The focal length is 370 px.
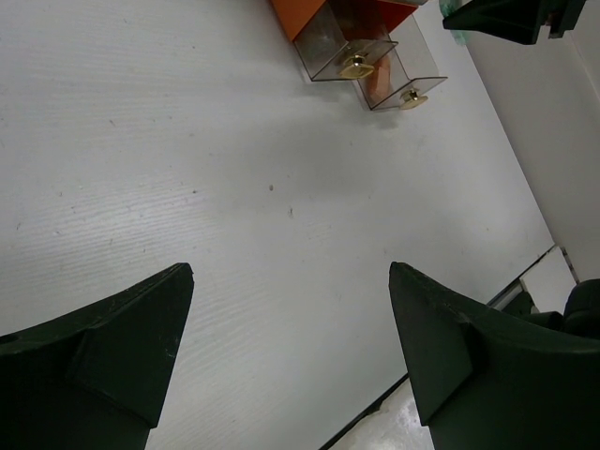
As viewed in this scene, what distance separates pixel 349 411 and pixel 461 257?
10.32 inches

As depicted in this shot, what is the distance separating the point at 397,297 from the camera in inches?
5.43

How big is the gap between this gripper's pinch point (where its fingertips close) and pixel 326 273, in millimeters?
183

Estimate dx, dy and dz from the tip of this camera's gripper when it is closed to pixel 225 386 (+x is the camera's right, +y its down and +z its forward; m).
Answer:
(-0.046, 0.089, 0.098)

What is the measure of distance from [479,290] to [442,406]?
423mm

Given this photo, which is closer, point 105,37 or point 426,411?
point 426,411

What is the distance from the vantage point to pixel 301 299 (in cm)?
30.4

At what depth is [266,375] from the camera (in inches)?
10.51

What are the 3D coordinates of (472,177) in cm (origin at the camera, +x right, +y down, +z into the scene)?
(25.7, -8.0, 55.0)

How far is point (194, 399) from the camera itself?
0.233 meters

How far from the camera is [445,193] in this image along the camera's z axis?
1.609 feet

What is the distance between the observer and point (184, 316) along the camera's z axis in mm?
141

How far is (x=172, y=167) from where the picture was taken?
27.2 centimetres

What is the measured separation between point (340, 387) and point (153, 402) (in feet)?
0.718

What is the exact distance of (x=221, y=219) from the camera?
11.14 inches

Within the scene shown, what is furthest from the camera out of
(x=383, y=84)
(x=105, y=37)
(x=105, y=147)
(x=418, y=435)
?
(x=383, y=84)

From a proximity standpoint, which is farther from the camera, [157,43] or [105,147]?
[157,43]

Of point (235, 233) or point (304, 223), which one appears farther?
point (304, 223)

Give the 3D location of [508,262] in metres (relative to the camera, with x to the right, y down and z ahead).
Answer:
(0.305, 0.048, 0.539)

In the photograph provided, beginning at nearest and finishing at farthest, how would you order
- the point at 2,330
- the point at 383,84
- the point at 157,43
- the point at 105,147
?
1. the point at 2,330
2. the point at 105,147
3. the point at 157,43
4. the point at 383,84

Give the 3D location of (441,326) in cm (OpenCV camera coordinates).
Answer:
(3.6, 2.5, 9.4)

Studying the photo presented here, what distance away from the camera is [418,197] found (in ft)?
1.478

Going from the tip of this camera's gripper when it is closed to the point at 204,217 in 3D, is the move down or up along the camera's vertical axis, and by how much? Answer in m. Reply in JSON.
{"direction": "up", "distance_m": 0.026}

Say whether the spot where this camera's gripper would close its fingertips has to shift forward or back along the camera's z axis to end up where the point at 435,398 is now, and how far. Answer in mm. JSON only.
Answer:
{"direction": "back", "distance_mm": 50}

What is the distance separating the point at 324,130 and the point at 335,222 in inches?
4.04

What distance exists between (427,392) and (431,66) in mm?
484

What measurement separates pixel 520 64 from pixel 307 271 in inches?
23.85
